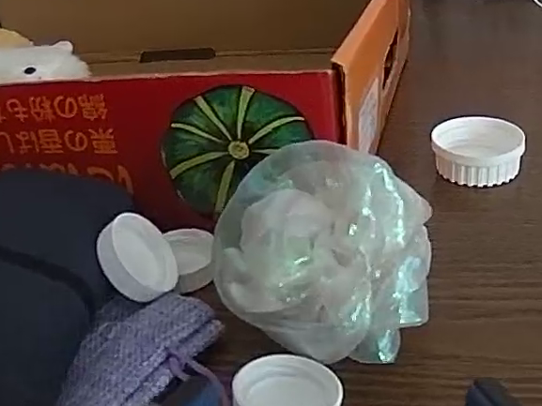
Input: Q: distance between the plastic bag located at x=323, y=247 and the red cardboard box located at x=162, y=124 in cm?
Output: 9.7
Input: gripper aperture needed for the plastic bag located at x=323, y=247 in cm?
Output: 6.1
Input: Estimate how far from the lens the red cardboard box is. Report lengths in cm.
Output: 24.8
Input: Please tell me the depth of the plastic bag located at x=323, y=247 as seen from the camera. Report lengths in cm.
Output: 18.5
